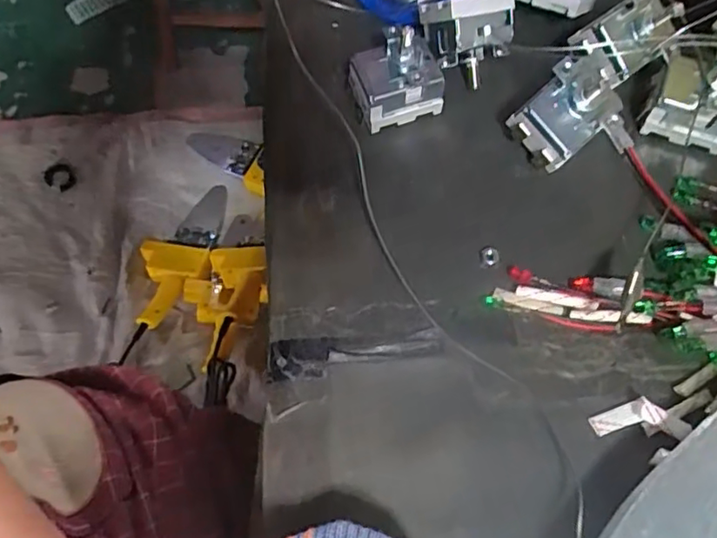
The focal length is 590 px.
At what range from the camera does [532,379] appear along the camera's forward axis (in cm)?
22.6

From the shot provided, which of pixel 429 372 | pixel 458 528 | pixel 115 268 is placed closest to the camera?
pixel 458 528

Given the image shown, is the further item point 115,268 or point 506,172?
point 115,268

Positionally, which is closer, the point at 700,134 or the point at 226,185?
the point at 700,134

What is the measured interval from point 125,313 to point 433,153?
901 millimetres

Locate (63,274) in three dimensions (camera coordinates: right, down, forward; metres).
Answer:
(-0.555, 0.011, 1.120)

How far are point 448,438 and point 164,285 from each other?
0.907 metres

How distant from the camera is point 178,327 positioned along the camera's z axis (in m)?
1.053

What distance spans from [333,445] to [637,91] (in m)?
0.217

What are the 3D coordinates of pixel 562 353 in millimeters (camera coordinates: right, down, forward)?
(79, 33, 231)

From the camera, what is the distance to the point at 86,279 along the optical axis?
3.591 ft

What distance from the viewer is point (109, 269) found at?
3.624 ft

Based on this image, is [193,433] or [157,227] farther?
[157,227]

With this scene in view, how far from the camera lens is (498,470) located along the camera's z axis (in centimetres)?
21.2

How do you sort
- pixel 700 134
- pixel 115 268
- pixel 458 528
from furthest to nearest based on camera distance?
pixel 115 268 > pixel 700 134 > pixel 458 528

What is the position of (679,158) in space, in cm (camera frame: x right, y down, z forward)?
(14.6, -5.0, 27.1)

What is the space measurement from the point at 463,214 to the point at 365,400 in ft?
0.307

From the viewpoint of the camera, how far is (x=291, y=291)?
9.74 inches

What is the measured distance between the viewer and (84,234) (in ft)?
3.867

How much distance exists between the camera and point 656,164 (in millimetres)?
269

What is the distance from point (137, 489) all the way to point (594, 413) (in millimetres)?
234

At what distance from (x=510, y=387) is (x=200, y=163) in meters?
1.072

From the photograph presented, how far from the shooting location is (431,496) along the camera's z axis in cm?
21.0
